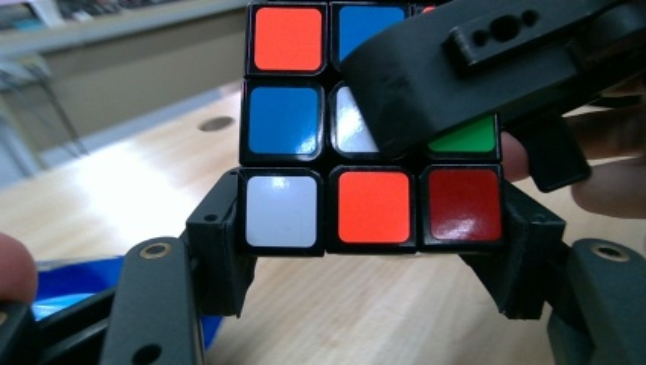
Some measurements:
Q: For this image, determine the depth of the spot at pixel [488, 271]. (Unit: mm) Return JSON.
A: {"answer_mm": 83}
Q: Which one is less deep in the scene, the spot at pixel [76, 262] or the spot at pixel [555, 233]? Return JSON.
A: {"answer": "spot at pixel [555, 233]"}
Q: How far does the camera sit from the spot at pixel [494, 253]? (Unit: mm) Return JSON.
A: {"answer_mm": 73}
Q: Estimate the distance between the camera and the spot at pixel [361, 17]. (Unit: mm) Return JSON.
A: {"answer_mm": 77}
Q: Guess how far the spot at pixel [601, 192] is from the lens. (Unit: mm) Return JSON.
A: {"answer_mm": 119}
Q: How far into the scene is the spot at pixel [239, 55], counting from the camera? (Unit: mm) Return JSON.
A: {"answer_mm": 1758}
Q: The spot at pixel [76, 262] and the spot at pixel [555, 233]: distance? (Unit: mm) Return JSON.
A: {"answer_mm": 228}
